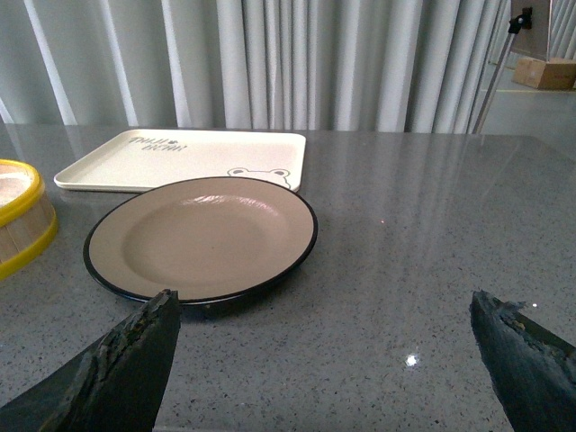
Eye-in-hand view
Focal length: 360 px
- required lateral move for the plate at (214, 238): left
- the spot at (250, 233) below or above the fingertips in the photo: above
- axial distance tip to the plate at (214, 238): 25 cm
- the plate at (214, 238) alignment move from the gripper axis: left 9 cm; down 14 cm
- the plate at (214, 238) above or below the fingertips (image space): above
